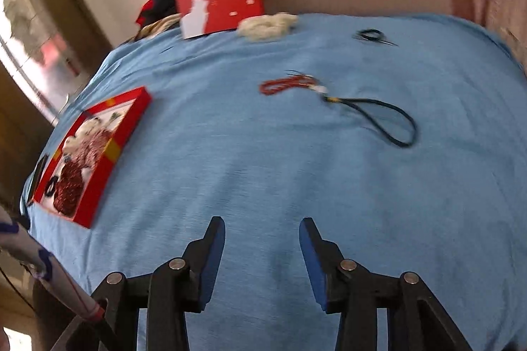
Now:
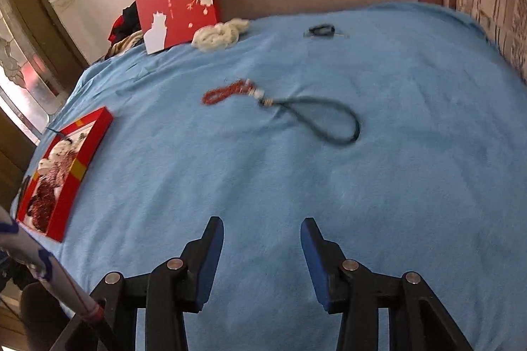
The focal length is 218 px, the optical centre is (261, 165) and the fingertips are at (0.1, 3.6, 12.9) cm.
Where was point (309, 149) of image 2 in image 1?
[376, 148]
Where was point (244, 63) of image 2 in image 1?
[300, 58]
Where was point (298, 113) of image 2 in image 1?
[365, 112]
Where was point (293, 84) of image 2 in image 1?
[351, 85]
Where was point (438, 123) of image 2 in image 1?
[477, 135]
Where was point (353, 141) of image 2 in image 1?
[411, 145]
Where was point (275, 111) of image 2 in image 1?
[338, 108]
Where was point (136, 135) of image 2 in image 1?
[182, 119]
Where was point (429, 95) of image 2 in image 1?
[469, 108]
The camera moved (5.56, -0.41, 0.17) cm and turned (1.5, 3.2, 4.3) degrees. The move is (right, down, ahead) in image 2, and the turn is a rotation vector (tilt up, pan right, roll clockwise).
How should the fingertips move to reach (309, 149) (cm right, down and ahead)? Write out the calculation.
Match in image 1: (376, 148)
Lens distortion: too large to triangulate
Depth by eye ~ 20.3 cm
Right of the camera = (x - centre x) * depth / focal length = (309 - 261) * 20.3 / 218 = 4.5 cm
Down from the camera = (y - centre y) * depth / focal length = (149 - 165) * 20.3 / 218 = -1.5 cm
From the fingertips = (right, down, depth) - fingertips = (4.5, -1.5, 20.3) - (0.1, 3.6, 12.9) = (4.4, -5.1, 7.4) cm
Between the fingers? no
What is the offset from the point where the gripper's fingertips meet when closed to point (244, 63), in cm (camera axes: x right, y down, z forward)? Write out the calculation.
Match in image 1: (300, 58)
Lens distortion: too large to triangulate
Depth by eye ~ 31.2 cm
Right of the camera ~ -2.6 cm
Down from the camera ~ -15.9 cm
From the fingertips = (right, down, depth) - fingertips = (-2.6, -15.9, 31.2) - (0.1, 3.6, 12.9) = (-2.7, -19.5, 18.3) cm
Between the fingers? no
